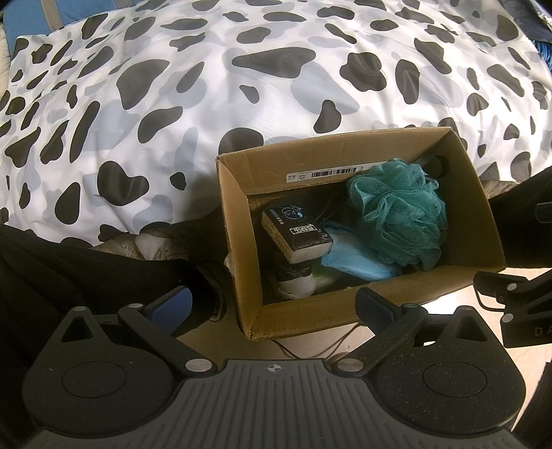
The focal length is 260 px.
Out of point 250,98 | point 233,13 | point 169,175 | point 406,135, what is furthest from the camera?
point 233,13

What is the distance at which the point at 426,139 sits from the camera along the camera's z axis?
23.6 cm

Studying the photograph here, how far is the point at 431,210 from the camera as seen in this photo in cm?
22.7

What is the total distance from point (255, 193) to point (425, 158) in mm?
215

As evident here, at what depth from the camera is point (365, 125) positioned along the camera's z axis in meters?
0.28

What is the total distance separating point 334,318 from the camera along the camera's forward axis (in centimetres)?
19.6

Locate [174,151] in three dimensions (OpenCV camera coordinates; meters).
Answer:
(-0.114, -0.091, 0.269)

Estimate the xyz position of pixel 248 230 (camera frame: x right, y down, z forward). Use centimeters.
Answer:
(-2.7, 0.0, 27.4)

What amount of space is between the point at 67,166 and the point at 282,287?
0.33m

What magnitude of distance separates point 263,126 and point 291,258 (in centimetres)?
14.7

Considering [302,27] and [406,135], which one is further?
[302,27]

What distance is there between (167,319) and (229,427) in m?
0.09

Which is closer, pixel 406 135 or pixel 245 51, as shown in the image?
pixel 406 135

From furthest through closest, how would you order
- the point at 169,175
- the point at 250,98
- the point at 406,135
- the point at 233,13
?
the point at 233,13, the point at 169,175, the point at 250,98, the point at 406,135

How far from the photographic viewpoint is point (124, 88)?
0.898 feet

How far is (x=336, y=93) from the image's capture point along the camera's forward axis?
271 mm

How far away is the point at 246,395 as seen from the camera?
0.05m

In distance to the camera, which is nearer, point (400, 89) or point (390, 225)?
point (390, 225)

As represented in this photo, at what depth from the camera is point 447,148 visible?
0.24 m

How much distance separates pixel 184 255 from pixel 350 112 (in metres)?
0.29

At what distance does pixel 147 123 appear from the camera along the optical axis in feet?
0.85

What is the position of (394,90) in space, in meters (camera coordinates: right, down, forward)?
(0.159, -0.184, 0.273)

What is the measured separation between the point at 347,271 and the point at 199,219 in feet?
0.67
